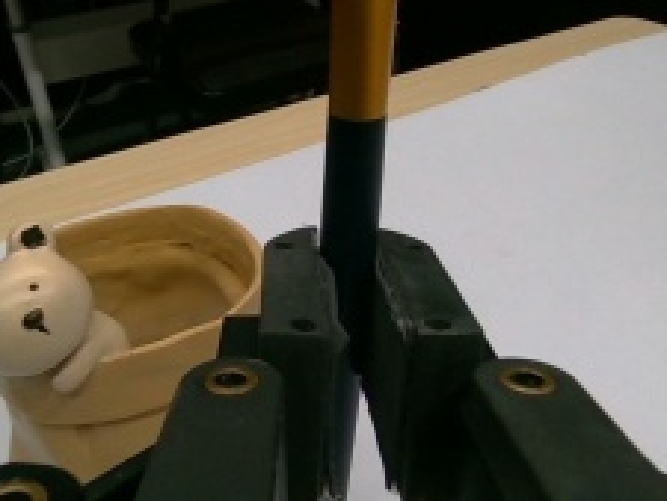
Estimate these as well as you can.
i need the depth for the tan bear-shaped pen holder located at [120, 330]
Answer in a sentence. In camera coordinates, the tan bear-shaped pen holder located at [120, 330] has a depth of 152 mm.
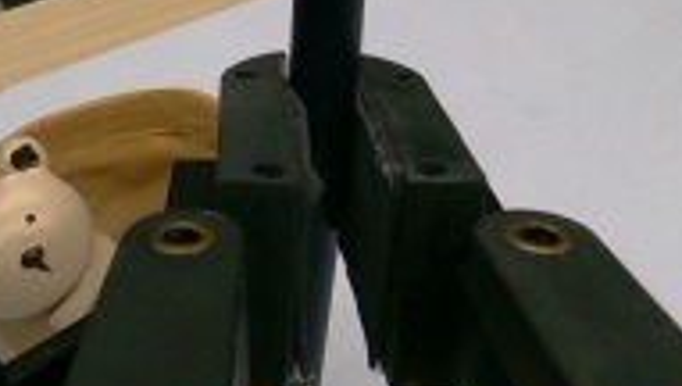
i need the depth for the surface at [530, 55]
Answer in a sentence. In camera coordinates, the surface at [530, 55] has a depth of 349 mm.
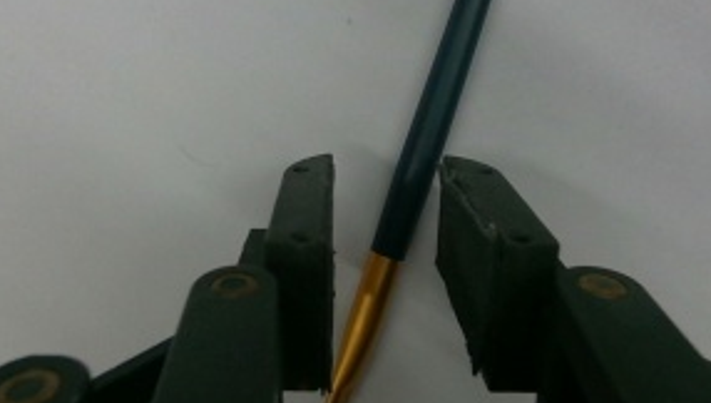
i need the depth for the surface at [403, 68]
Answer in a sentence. In camera coordinates, the surface at [403, 68] has a depth of 114 mm.
